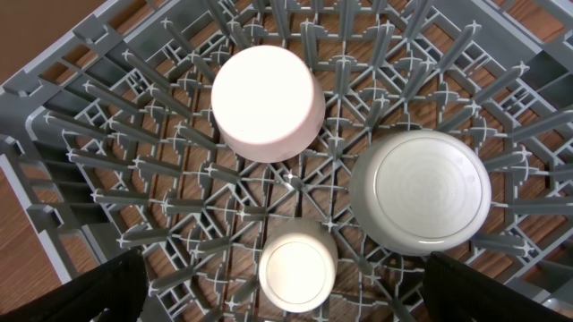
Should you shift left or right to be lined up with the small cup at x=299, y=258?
Right.
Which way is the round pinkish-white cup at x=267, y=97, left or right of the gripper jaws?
Left.
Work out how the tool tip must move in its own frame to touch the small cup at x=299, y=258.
1.1 cm right / 8.6 cm down / 9.5 cm forward.
